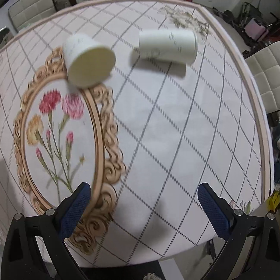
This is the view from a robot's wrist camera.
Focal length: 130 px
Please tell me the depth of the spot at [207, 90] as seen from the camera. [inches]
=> 8.3 inches
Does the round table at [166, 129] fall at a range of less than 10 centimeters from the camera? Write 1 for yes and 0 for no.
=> 0
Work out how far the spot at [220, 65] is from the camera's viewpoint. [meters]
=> 0.225 meters
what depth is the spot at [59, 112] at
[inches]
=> 7.2 inches
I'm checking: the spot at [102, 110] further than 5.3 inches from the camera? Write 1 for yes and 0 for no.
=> 1
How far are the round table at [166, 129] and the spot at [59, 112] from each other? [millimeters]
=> 172 millimeters
